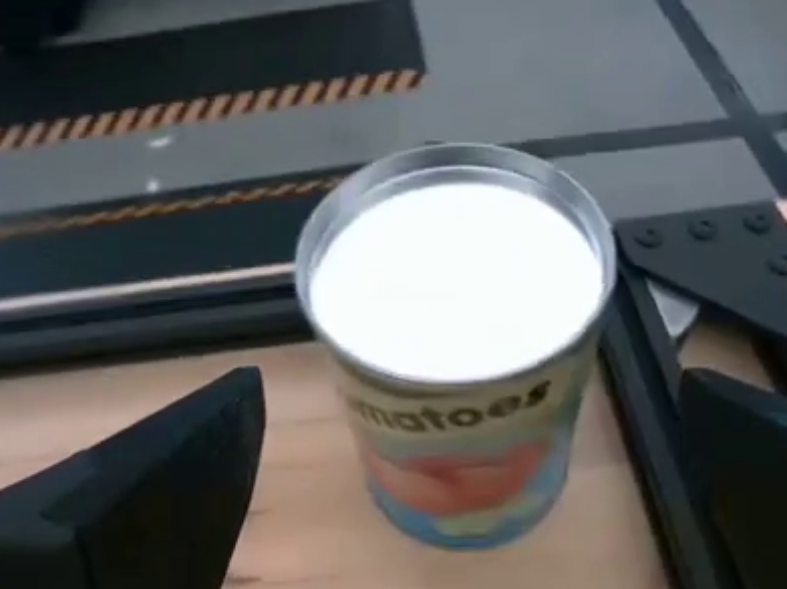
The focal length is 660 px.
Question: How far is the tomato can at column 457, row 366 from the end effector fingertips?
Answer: 1.5 cm

